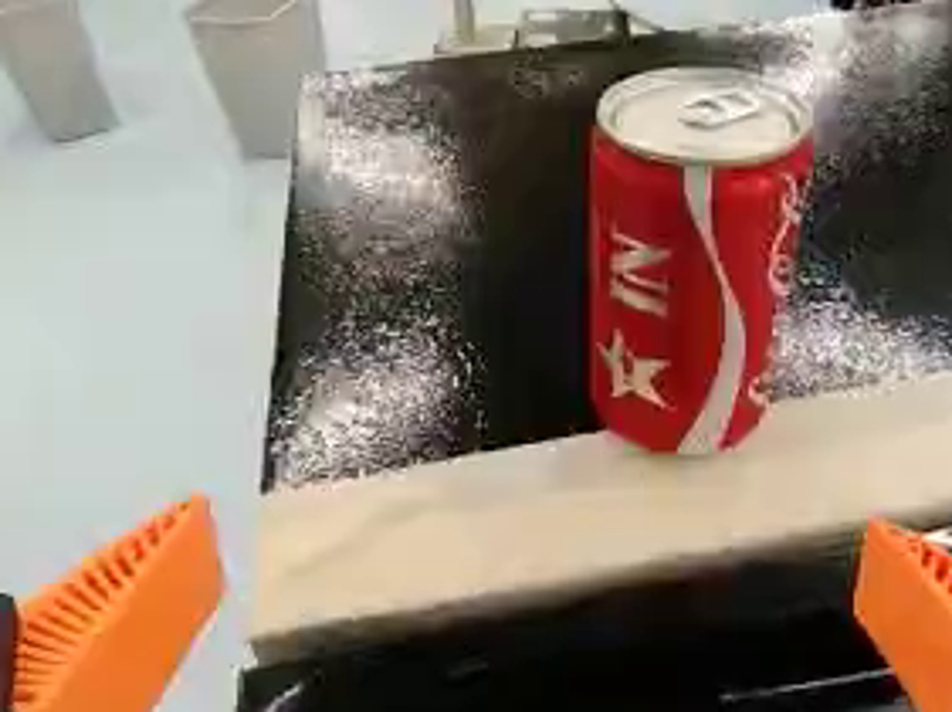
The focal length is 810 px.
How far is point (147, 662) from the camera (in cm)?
14.7
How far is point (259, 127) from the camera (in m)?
2.101
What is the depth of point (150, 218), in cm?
194.0
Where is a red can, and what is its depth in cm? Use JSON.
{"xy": [699, 150], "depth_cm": 19.2}
